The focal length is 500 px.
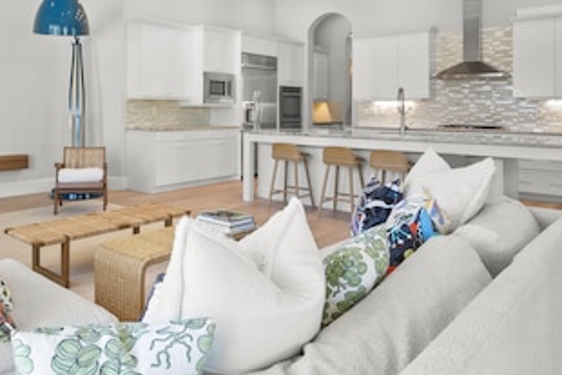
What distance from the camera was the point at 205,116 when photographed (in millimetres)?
8019

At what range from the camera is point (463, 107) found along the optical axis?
25.6 ft

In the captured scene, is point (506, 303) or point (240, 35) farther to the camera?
point (240, 35)

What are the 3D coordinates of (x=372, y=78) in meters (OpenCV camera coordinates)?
(1.34, -1.73, 8.16)

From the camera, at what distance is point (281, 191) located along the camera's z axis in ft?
20.4

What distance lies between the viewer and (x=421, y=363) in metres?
1.03

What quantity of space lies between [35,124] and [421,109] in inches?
219

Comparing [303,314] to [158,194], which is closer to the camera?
[303,314]

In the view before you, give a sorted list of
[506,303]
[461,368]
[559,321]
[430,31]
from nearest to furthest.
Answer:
[461,368], [506,303], [559,321], [430,31]

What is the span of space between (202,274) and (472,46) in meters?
7.35

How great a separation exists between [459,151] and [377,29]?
12.8ft

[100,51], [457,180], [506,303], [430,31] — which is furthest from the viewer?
[430,31]

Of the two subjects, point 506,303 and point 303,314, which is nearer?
point 303,314

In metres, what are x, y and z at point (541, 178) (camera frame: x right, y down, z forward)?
(3.00, -0.19, 6.97)

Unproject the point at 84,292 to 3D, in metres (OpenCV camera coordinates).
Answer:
(-1.22, 0.65, 3.04)

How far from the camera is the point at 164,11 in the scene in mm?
6908

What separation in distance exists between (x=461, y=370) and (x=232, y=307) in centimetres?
41

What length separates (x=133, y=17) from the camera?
6375 mm

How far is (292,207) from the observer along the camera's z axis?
144 cm

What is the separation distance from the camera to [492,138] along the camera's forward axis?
17.0 ft

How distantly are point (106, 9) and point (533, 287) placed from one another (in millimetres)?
6077

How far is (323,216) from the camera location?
18.1ft

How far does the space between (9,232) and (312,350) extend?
8.02 feet
